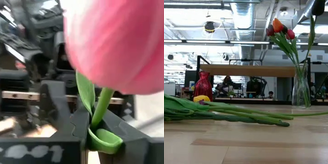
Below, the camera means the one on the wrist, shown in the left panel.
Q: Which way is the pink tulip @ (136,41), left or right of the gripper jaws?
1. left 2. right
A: 2
